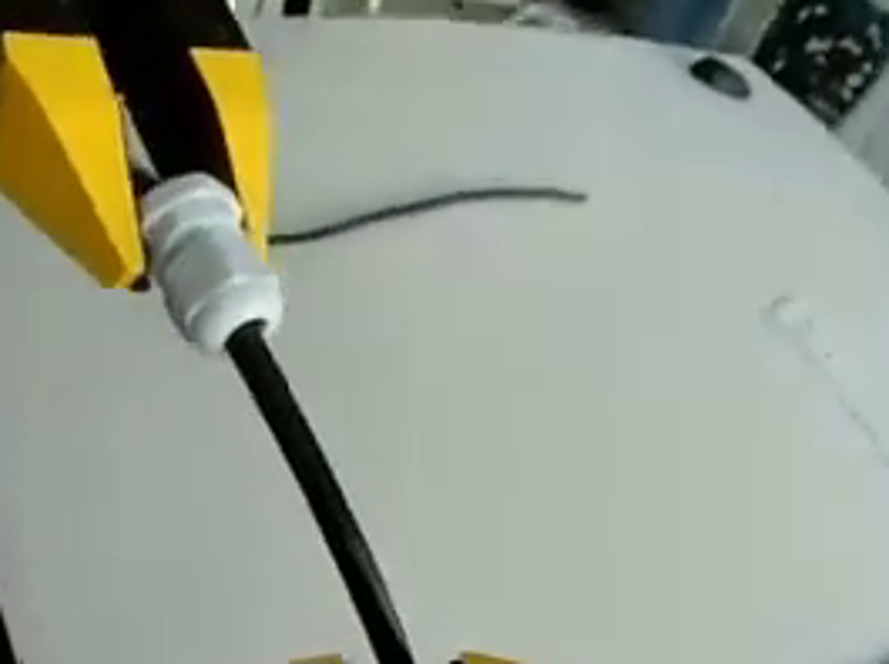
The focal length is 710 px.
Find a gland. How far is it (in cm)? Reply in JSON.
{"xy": [216, 276], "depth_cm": 11.3}
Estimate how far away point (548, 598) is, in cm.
30.7
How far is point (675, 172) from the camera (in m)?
0.643
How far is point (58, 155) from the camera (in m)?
0.110
